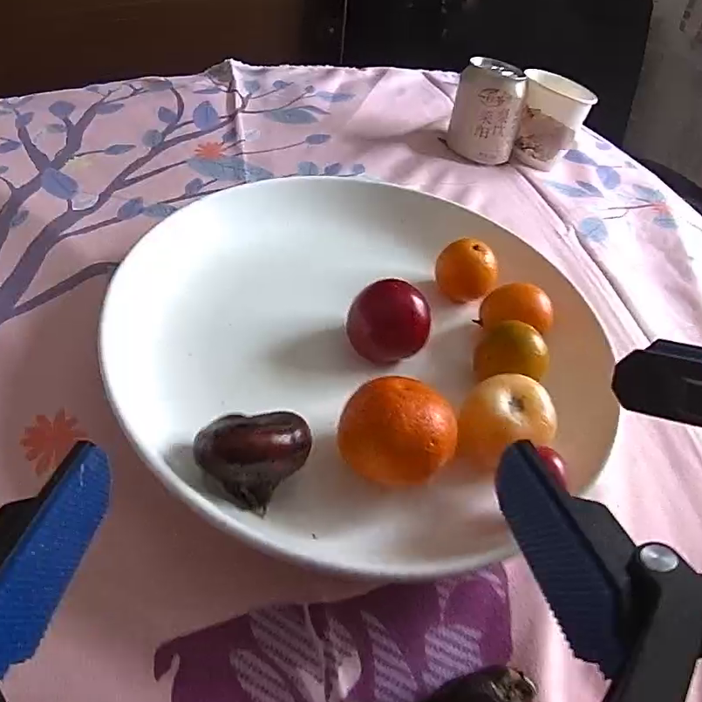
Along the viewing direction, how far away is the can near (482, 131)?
449 mm

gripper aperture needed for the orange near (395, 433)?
44 mm

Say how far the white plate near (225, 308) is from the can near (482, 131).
308 mm

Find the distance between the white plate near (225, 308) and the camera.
281 mm

